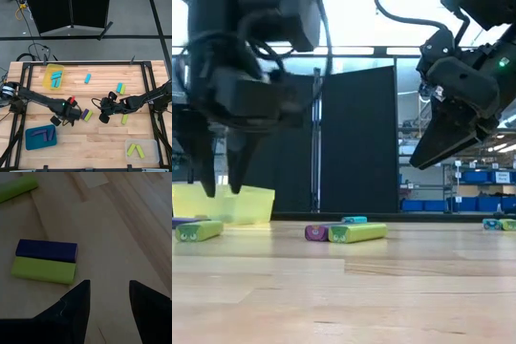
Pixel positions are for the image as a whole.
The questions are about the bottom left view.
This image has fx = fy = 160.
Q: Estimate the true distance between the purple block at column 46, row 250 and the yellow-green block at column 43, row 269. Use cm. Return JSON.
A: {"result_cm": 2.6}
Q: What's the yellow-green block at column 43, row 269's width (cm)? Return JSON.
A: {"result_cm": 2.5}
Q: The yellow-green block at column 43, row 269 — how long is it (cm)? Return JSON.
A: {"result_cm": 7.5}
Q: Range to the yellow-green block at column 43, row 269 (cm)? Return JSON.
A: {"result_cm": 18.3}
Q: How far into the scene is the purple block at column 46, row 250, counting from the camera (cm)? Return JSON.
A: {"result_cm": 19.5}
